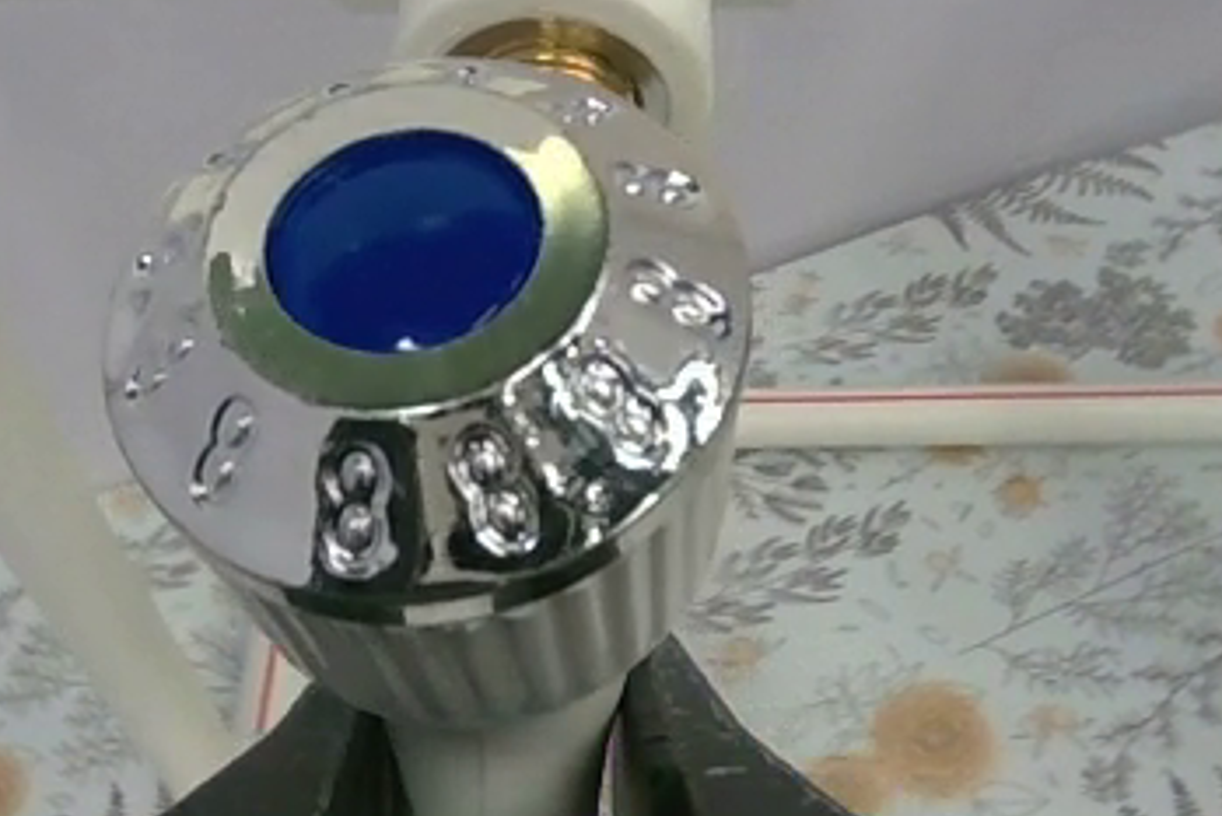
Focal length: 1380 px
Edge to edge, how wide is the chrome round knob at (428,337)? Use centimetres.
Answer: 4.3
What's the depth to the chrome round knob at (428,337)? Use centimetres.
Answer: 8.9
